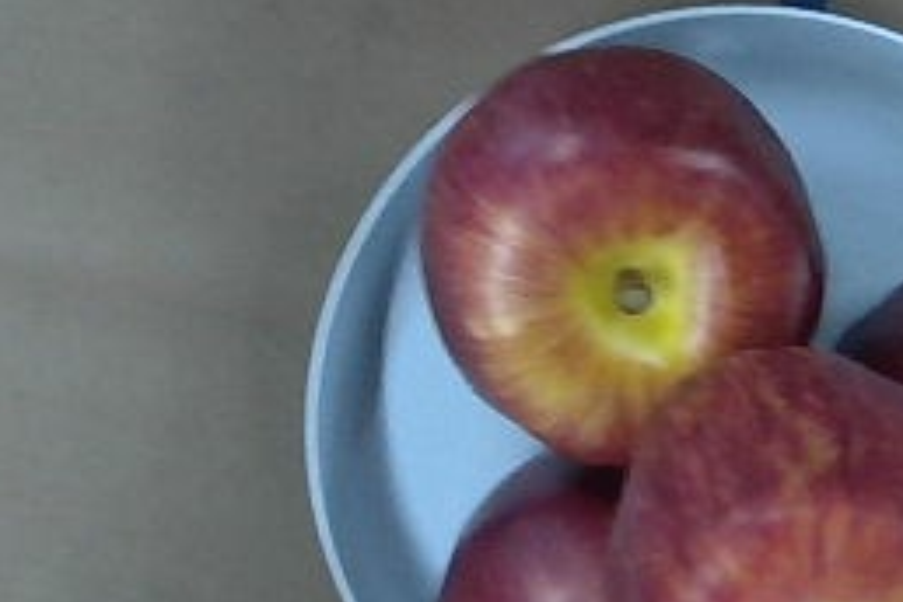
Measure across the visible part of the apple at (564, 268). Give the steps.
Physical size: about 6.9 cm
Endpoints: (450, 346), (771, 128)
Apparent size = sqrt((771 - 450)^2 + (346 - 128)^2) = 388 px
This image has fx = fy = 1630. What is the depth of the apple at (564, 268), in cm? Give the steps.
Distance = focal length * physical size / apparent size = 1630 * 6.9 / 388 = 29.0 cm
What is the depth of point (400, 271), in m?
0.347
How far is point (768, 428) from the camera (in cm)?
24.0
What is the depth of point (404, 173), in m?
0.333
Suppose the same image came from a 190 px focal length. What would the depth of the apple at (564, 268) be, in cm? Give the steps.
Distance = focal length * physical size / apparent size = 190 * 6.9 / 388 = 3.4 cm
